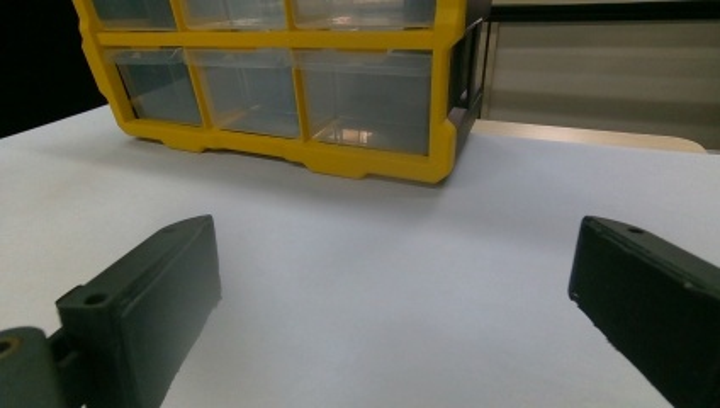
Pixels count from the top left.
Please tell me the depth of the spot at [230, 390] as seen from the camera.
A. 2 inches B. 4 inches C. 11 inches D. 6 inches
D.
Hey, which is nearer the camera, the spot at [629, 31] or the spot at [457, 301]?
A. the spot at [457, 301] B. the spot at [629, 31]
A.
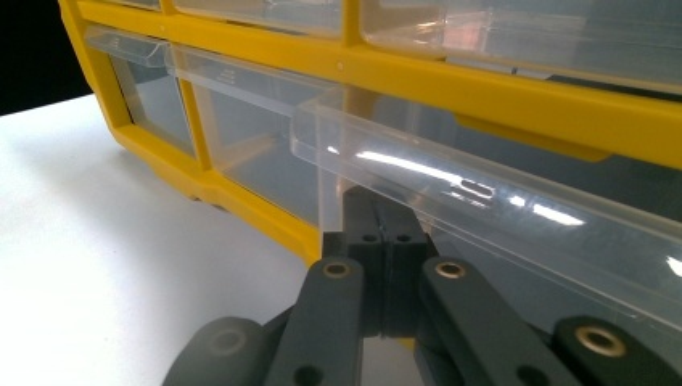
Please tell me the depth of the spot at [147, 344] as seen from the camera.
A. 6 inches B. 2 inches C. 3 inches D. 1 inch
A.
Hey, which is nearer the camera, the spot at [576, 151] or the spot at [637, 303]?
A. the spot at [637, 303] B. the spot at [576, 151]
A.
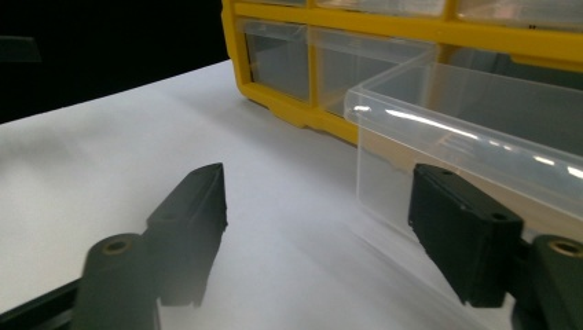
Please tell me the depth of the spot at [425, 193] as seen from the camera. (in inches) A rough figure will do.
4 inches
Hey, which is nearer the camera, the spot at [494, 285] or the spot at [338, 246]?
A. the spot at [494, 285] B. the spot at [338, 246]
A.
